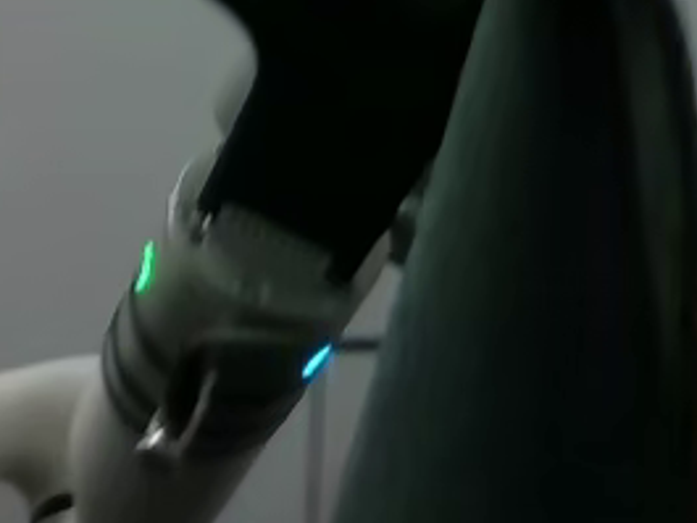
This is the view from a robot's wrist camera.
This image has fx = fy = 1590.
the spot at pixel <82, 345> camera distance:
76 cm
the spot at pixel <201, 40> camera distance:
77 cm
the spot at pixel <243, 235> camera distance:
41 cm
